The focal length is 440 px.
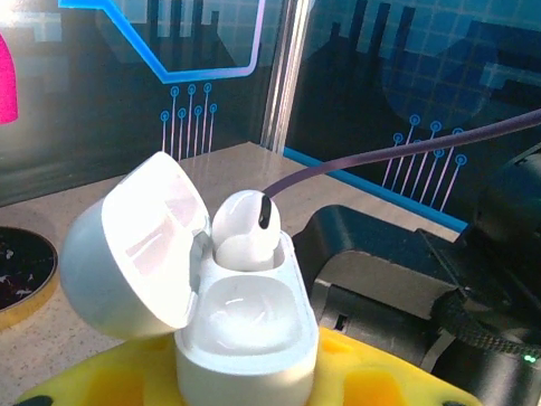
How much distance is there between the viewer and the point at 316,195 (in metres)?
0.727

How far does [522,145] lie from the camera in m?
0.661

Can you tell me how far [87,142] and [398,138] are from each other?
1.692 ft

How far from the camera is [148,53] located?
2.061ft

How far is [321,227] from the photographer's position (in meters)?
0.174

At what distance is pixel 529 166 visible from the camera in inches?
7.52

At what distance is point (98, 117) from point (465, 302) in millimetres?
569

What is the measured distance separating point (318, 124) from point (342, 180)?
0.123m

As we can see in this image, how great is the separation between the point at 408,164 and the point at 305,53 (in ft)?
0.954

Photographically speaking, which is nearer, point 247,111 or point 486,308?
point 486,308

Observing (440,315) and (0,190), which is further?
(0,190)

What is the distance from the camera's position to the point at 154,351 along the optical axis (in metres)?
0.072

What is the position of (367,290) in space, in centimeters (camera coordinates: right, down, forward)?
(3.5, 3.2, 16.2)

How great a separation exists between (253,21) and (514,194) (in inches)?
26.58

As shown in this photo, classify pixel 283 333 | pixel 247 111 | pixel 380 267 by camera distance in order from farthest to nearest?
1. pixel 247 111
2. pixel 380 267
3. pixel 283 333

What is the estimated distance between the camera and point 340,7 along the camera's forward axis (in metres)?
0.776

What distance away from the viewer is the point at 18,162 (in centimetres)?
53.7

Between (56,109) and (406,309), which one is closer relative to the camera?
(406,309)

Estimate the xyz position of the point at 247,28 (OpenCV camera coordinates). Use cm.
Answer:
(-4.1, -31.0, 76.4)

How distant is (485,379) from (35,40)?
21.78 inches

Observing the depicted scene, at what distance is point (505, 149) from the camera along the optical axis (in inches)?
26.60

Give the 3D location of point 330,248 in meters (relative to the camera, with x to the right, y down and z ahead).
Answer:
(0.021, 0.016, 0.159)

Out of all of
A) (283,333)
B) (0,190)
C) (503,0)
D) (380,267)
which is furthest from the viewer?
(503,0)
